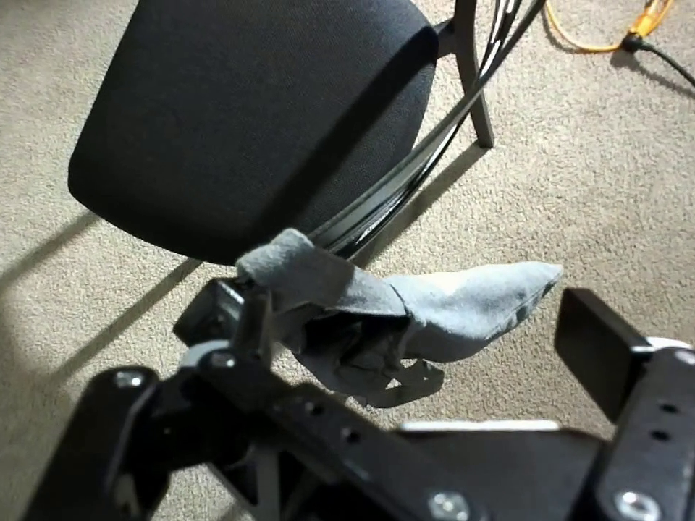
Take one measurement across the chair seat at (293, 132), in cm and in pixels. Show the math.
Real size ≈ 43.3 cm
Opposite edges: (82, 132), (418, 132)
Apparent size = 418 − 82 = 336 px
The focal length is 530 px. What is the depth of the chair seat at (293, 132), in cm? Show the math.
Distance from the camera = focal length × real size ÷ apparent size = 530 × 43.3 ÷ 336 = 68.3 cm
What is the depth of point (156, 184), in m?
0.679
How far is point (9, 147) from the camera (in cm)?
140.9
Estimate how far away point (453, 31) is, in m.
0.689
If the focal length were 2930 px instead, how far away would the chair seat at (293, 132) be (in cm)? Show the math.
Distance from the camera = focal length × real size ÷ apparent size = 2930 × 43.3 ÷ 336 = 377.6 cm
